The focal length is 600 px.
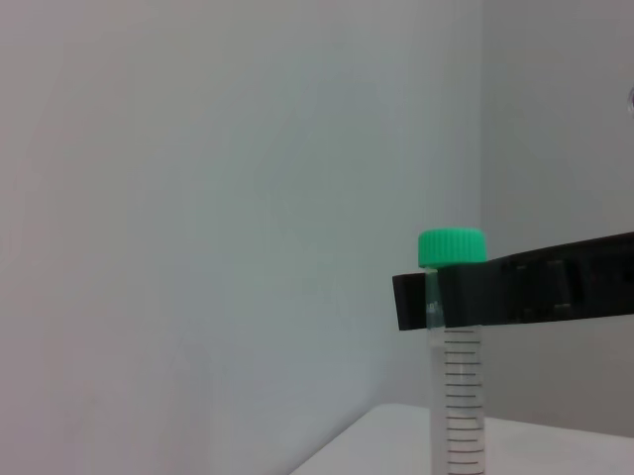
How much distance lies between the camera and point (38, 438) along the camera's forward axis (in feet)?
0.950

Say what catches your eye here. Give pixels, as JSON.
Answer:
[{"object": "tube", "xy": [457, 406]}]

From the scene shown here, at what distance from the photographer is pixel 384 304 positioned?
58.9 cm

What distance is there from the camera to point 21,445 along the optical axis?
28.2 cm
